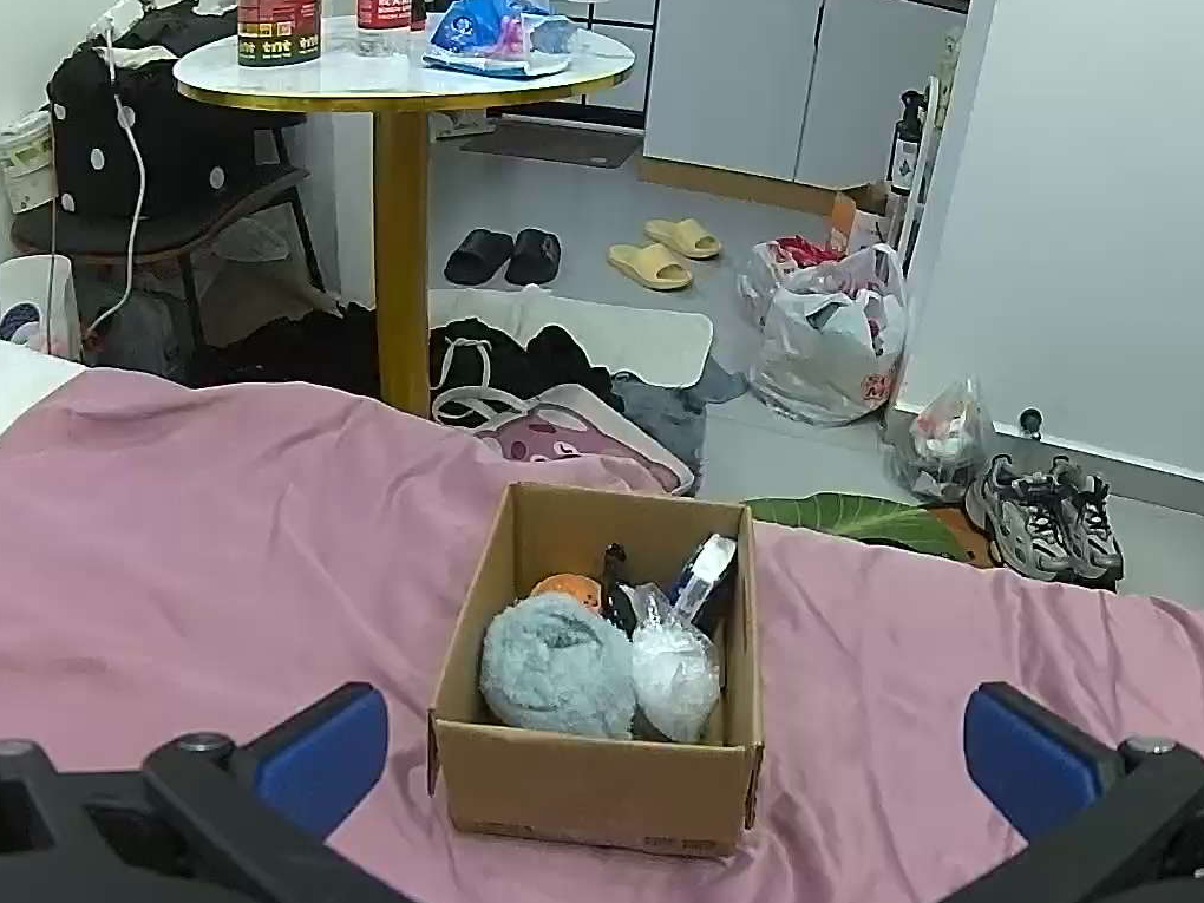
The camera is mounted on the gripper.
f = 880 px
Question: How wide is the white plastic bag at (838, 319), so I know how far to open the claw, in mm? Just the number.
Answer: 256

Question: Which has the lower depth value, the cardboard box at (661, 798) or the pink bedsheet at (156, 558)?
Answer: cardboard box

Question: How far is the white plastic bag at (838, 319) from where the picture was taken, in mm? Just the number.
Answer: 1480

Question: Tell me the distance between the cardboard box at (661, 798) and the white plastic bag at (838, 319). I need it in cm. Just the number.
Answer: 120.3

